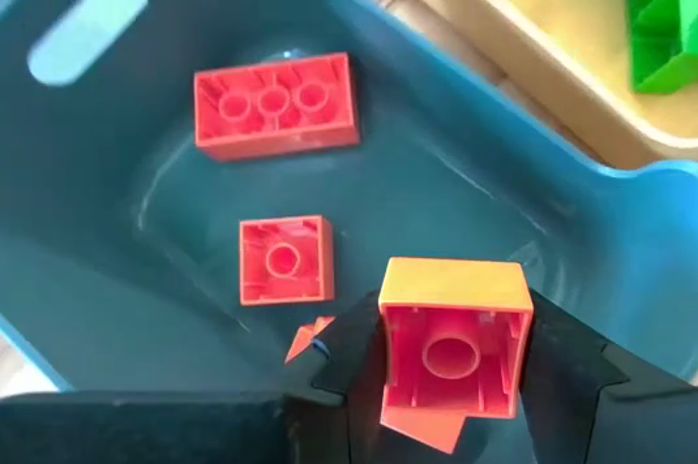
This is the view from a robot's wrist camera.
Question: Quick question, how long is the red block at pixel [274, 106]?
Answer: Around 6.5 centimeters.

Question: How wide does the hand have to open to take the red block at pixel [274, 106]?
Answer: Around 3.7 centimeters.

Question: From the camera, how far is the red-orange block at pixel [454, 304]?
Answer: Around 8.5 centimeters.

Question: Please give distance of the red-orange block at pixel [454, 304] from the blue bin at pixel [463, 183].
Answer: Around 10.7 centimeters.

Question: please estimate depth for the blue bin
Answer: Around 18.4 centimeters.

